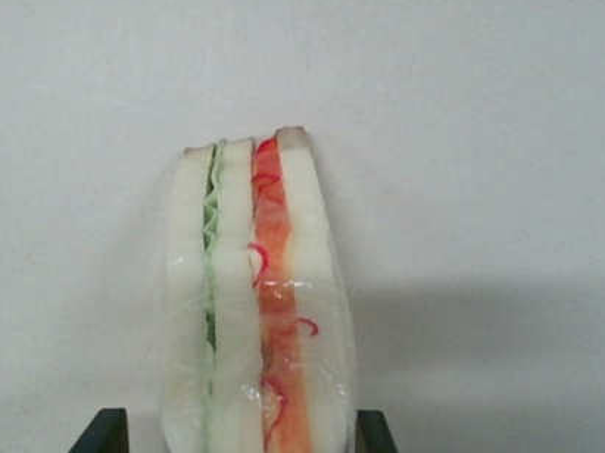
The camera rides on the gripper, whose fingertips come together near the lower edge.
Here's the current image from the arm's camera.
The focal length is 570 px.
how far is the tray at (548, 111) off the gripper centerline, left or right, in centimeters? To line the gripper up with the tray at (548, 111), it needs to move 11.2 centimeters to the right.
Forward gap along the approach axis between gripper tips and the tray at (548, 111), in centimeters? In the pointing direction, the distance still to close between the jaws and the tray at (548, 111) is 6.8 centimeters.
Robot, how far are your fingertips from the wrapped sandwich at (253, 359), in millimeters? Measured at the fingertips, my distance to the wrapped sandwich at (253, 359) is 30 millimeters.
